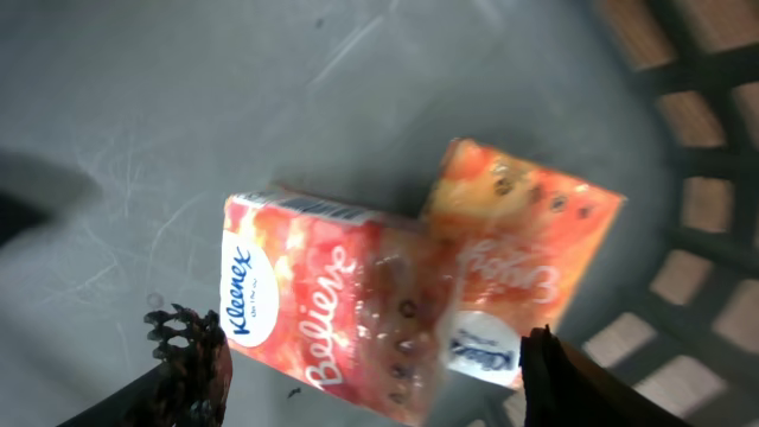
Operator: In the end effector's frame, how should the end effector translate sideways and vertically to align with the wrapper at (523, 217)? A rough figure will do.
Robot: right 4cm, up 2cm
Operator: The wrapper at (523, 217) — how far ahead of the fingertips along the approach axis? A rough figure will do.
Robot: 3cm
